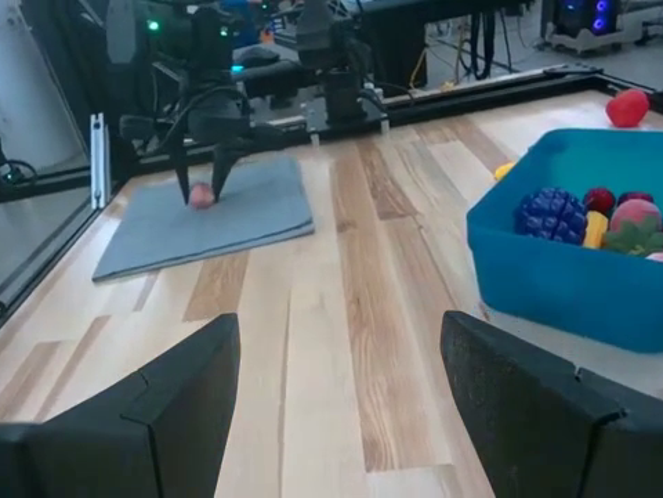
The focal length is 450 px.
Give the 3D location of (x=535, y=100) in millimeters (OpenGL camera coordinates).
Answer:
(305, 224, -696)

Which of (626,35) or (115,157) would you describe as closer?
(115,157)

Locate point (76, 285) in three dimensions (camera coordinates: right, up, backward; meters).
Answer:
(-0.258, -0.037, -0.432)

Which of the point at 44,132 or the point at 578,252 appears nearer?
the point at 578,252

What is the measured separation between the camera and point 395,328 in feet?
1.037

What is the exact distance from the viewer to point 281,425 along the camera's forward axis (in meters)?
0.259

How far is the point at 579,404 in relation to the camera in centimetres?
6.4

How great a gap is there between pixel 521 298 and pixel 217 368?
25.5 cm

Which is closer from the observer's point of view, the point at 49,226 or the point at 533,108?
the point at 49,226

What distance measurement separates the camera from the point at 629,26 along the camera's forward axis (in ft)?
12.708

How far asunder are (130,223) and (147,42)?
221 mm

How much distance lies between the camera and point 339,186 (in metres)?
0.539

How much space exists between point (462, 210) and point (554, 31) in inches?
179.61

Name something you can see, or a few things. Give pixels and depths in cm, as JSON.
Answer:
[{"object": "teal tupperware", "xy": [594, 256], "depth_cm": 24.7}]

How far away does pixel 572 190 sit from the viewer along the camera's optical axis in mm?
411

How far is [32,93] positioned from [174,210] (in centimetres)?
375.6

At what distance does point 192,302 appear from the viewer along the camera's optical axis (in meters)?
0.378

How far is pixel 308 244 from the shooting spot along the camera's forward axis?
1.424 feet
